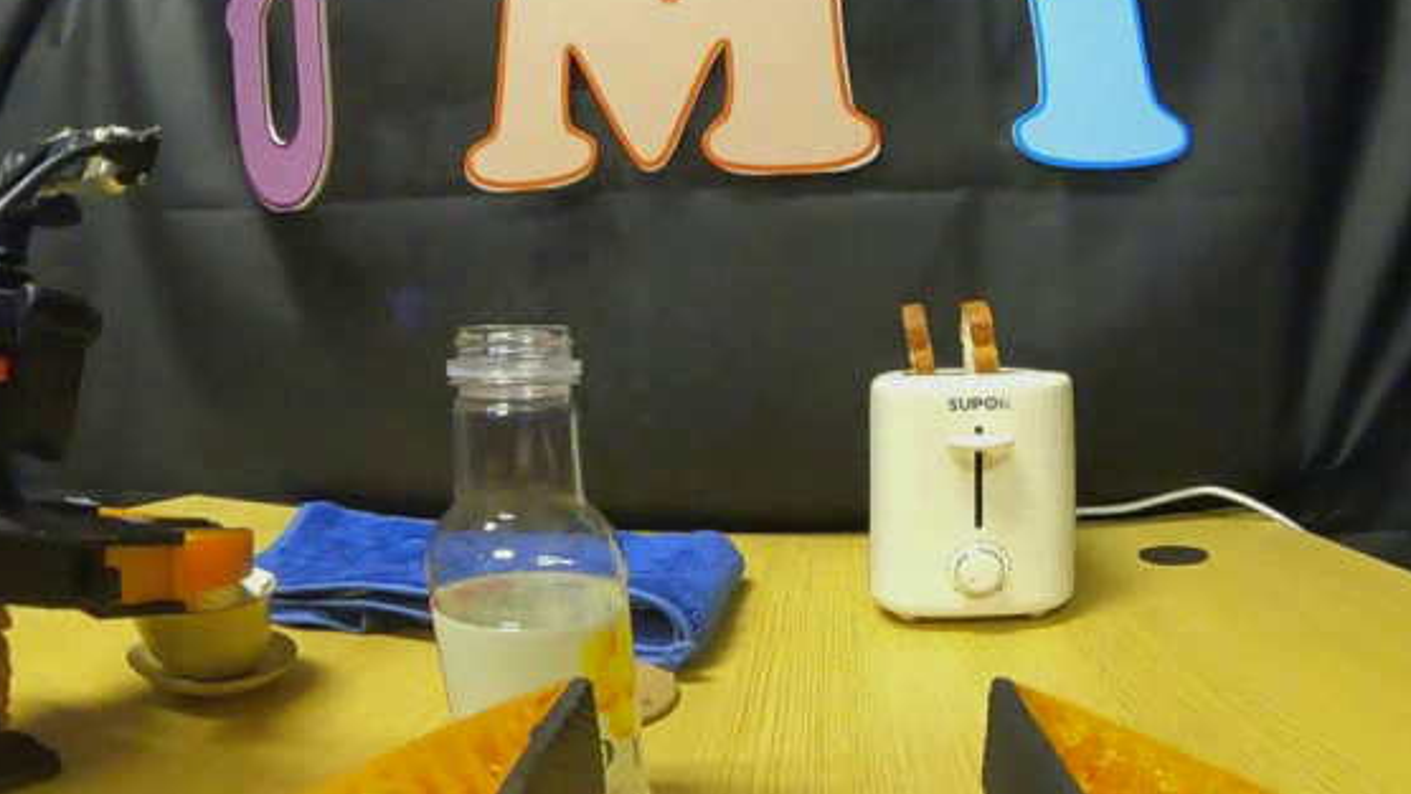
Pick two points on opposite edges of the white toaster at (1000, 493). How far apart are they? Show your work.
Actual span ≈ 11.8 cm
Edge pixels: (871, 493), (1074, 493)
Span in pixels = 1074 - 871 = 203 px
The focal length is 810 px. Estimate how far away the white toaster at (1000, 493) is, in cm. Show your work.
Distance from the camera = focal length * actual span / span in pixels = 810 * 11.8 / 203 = 47.1 cm
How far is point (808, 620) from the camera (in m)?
0.483
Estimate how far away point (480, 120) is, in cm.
67.4
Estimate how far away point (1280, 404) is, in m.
0.644
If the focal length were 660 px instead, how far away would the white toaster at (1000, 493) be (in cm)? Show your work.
Distance from the camera = focal length * actual span / span in pixels = 660 * 11.8 / 203 = 38.4 cm
